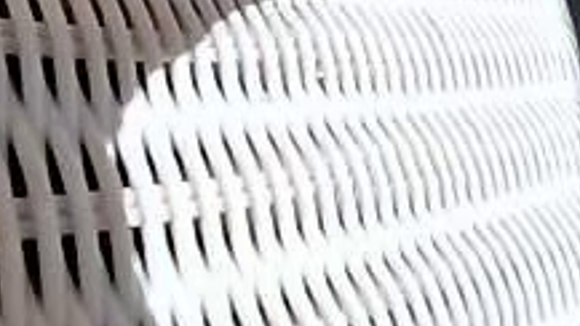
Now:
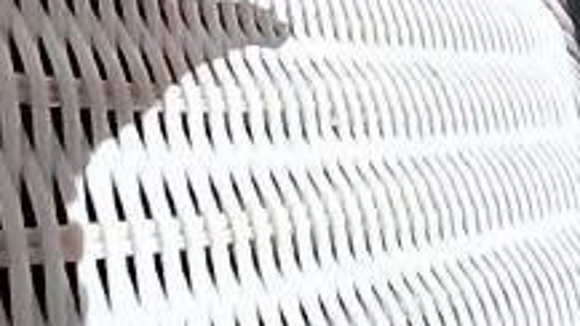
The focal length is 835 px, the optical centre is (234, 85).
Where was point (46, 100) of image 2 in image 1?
[70, 51]
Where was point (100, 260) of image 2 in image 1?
[135, 228]
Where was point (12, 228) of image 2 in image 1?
[39, 195]
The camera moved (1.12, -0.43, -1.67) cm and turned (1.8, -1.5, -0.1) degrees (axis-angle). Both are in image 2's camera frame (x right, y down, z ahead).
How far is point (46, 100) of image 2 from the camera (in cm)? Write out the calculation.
Match in image 1: (70, 51)
Lens distortion: small
Corrected for the turn = (70, 51) rotated by (-1.8, 1.5, 0.1) degrees = (93, 77)
Disparity in x = 93 - 46 = 47 px
Pixels from centre = 93 - 234 = -141 px
Depth = (focal length · move right - pixels from centre · move ahead) / disparity = (835 · 1.12 - (-141) · (-1.67)) / 47 = (935.2 - 235.47) / 47 = 699.73 / 47 = 14.9 cm
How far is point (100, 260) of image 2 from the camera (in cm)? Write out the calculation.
Match in image 1: (135, 228)
Lens distortion: small
Corrected for the turn = (135, 228) rotated by (-1.8, 1.5, 0.1) degrees = (156, 255)
Disparity in x = 156 - 100 = 56 px
Pixels from centre = 156 - 234 = -78 px
Depth = (focal length · move right - pixels from centre · move ahead) / disparity = (835 · 1.12 - (-78) · (-1.67)) / 56 = (935.2 - 130.26) / 56 = 804.94 / 56 = 14.4 cm
